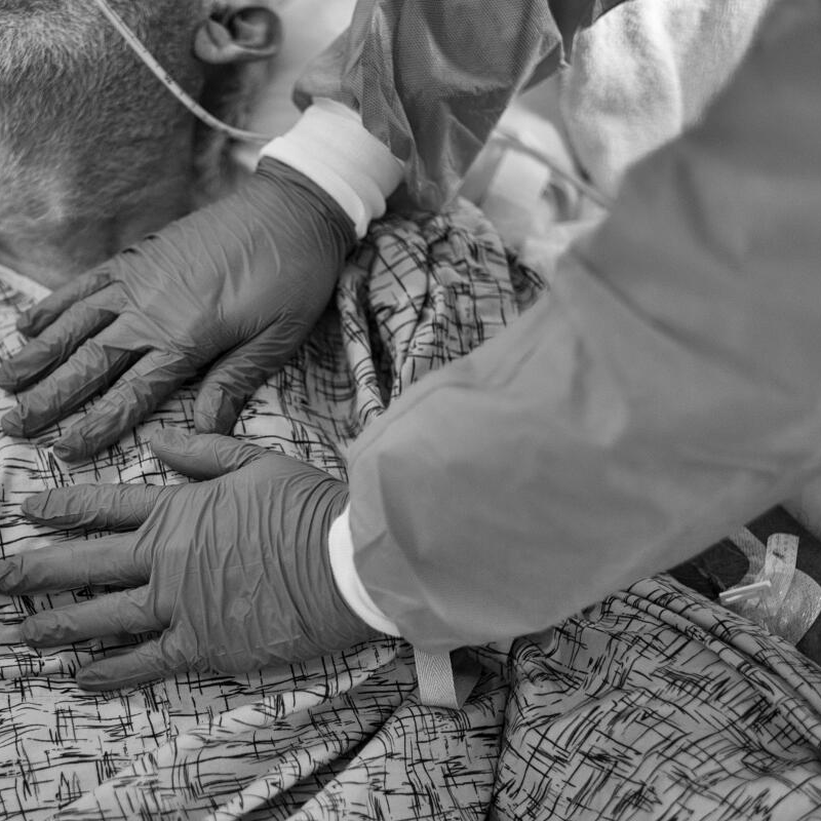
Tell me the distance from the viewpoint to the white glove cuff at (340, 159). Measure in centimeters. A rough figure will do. 83 cm.
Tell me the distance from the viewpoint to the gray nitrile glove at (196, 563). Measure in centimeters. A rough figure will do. 70 cm.
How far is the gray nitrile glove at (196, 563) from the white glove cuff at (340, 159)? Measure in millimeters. 279 mm.
